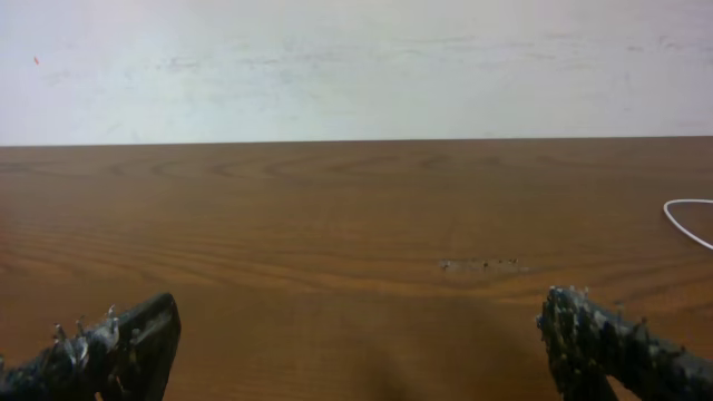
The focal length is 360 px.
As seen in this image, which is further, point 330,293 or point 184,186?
point 184,186

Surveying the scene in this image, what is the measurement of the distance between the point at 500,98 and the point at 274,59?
363mm

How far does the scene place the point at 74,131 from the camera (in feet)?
2.355

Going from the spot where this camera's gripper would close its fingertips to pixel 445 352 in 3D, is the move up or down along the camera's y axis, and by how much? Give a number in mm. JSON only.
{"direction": "down", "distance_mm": 81}

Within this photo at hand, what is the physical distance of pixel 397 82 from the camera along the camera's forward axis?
57.0 cm

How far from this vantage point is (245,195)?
50.1 centimetres

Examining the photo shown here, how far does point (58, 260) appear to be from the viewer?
1.356 feet

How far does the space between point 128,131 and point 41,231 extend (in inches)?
11.36

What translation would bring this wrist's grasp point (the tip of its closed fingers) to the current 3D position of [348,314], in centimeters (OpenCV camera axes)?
(-0.4, 6.5, 21.6)

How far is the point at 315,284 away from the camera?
0.344m

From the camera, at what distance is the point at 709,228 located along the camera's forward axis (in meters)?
0.361

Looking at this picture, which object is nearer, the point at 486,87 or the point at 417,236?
the point at 417,236

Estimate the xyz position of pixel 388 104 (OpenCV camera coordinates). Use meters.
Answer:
(0.057, -0.154, 0.590)

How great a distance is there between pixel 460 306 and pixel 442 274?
0.132ft

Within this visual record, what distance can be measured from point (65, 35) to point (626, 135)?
0.939 m

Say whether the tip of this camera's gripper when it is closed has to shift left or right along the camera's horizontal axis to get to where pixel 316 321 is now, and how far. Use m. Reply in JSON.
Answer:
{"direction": "left", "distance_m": 0.030}

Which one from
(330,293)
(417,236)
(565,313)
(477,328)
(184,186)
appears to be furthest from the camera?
(184,186)

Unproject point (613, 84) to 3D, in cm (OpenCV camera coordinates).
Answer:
(38.0, -16.7, 52.3)

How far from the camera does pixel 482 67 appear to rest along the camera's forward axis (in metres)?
0.540

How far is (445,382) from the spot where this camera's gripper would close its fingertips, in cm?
19.4

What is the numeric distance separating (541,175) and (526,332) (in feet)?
0.878

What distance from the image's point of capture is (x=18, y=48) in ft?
2.110

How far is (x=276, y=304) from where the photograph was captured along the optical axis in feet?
1.071

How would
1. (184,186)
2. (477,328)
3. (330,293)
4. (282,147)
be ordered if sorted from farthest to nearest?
(282,147) > (184,186) > (330,293) > (477,328)

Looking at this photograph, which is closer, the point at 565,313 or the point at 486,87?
the point at 565,313

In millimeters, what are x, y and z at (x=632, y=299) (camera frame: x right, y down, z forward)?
(232, 83, 297)

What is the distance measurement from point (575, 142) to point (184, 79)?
2.133 ft
